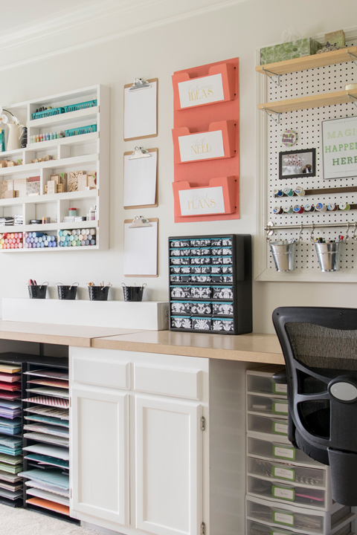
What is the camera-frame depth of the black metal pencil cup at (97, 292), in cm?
319.7
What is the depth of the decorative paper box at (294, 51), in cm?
254.5
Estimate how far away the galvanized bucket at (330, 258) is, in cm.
243.9
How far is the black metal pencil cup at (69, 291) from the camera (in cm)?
331.8
